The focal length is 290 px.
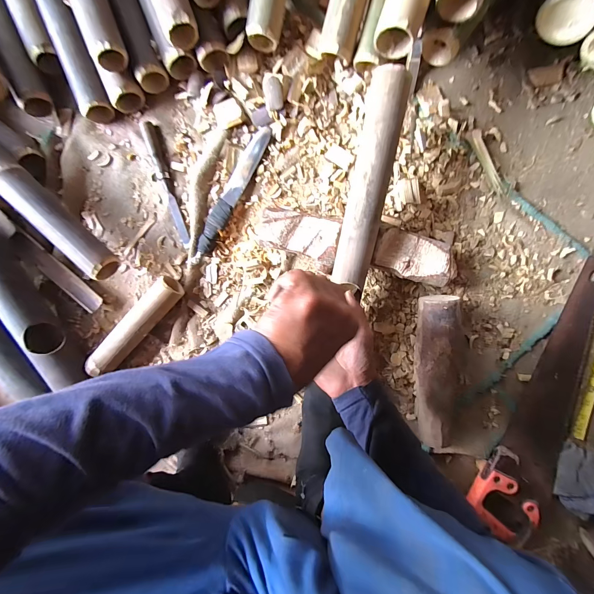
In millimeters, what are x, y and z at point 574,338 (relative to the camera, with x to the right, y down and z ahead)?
(468, 70, 494)

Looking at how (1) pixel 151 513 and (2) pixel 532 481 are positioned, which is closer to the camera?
(1) pixel 151 513

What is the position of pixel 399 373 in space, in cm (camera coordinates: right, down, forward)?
(18.9, 14.1, 54.0)

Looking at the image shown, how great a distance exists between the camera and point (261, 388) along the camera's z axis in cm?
23.5

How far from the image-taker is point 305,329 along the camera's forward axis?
248 millimetres

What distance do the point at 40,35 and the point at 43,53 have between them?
0.037 meters

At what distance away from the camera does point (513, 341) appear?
51.4cm

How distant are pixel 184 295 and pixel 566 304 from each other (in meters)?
0.680

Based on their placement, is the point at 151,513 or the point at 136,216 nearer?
the point at 151,513

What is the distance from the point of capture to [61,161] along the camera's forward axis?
574mm

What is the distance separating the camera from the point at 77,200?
1.941 feet

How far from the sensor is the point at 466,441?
1.682 feet

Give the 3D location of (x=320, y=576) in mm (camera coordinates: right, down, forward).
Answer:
(18, 223, 235)

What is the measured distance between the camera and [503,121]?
0.505m

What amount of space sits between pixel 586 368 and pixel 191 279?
2.349 ft

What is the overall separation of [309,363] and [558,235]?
1.715ft

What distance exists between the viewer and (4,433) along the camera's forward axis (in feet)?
0.575

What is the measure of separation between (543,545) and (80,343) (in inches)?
37.32

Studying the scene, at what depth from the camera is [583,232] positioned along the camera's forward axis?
497mm

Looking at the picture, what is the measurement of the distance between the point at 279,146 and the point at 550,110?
0.465 metres

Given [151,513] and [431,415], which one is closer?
[151,513]

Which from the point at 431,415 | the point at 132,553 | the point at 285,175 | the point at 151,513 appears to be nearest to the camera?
the point at 132,553

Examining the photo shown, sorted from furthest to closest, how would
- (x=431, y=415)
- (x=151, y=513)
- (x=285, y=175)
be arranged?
(x=285, y=175) → (x=431, y=415) → (x=151, y=513)
